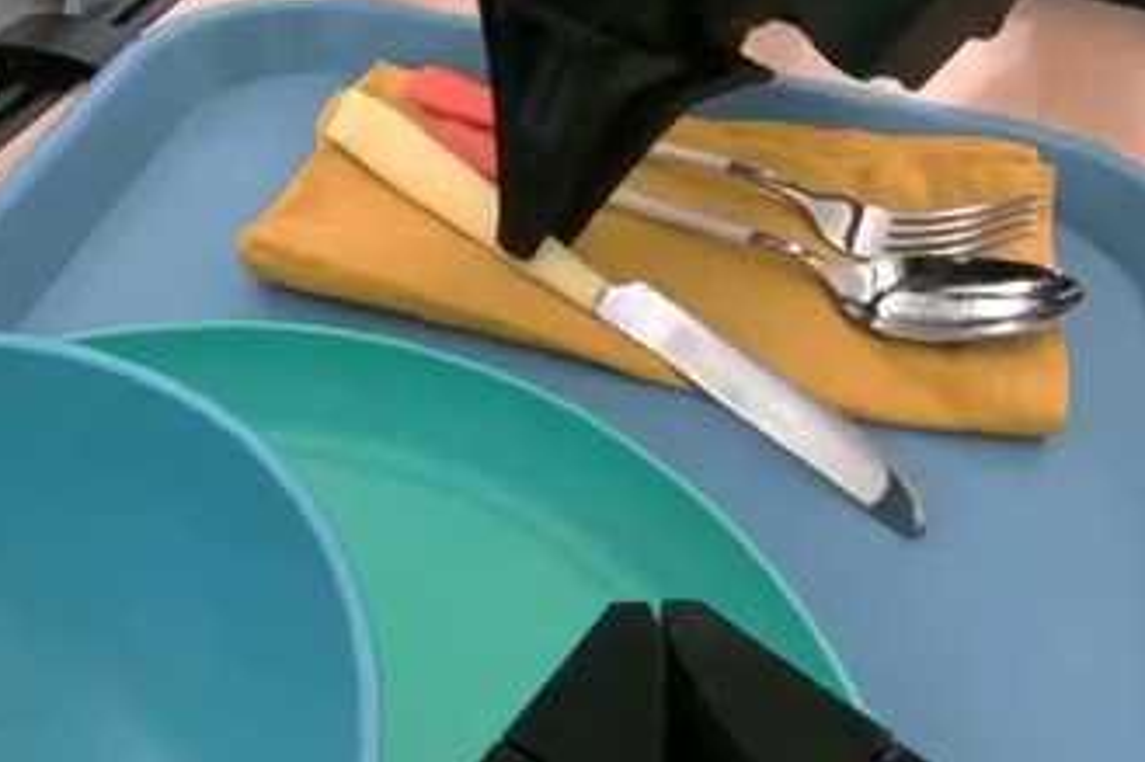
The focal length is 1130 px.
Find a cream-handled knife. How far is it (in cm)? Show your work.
Position in the image: (377, 133)
Endpoints: (336, 107), (920, 510)
Apparent size = sqrt((920 - 336)^2 + (510 - 107)^2) = 710 px
Real size ≈ 21.0 cm
Distance = focal length * real size / apparent size = 1130 * 21.0 / 710 = 33.4 cm
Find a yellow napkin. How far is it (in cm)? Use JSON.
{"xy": [346, 241], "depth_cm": 32.0}
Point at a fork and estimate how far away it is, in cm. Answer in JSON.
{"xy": [958, 231], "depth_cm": 34.0}
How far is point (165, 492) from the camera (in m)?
0.19
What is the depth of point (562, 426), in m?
0.26
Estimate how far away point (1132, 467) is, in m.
0.30
